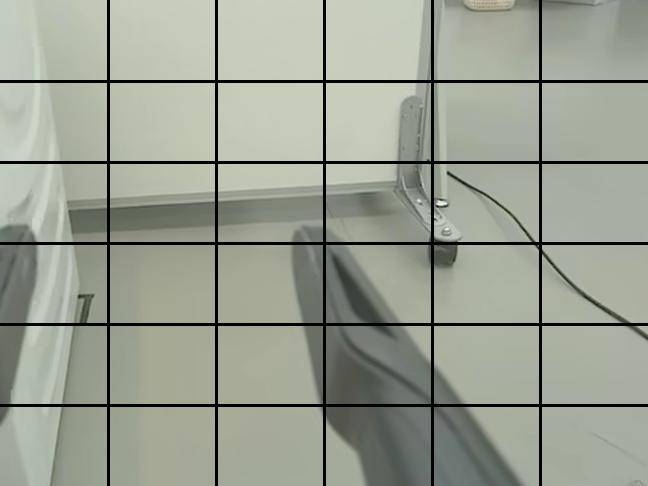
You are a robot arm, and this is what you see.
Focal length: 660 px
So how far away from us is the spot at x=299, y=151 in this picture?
Approx. 1.130 m
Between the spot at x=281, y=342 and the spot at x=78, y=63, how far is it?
Approx. 0.517 m
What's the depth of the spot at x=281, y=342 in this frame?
Approx. 0.892 m
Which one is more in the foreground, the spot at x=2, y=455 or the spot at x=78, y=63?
The spot at x=2, y=455
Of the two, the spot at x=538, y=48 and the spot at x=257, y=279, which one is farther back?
The spot at x=538, y=48
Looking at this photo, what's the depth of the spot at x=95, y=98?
Approx. 0.992 m
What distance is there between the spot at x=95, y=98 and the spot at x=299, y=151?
Approx. 0.350 m
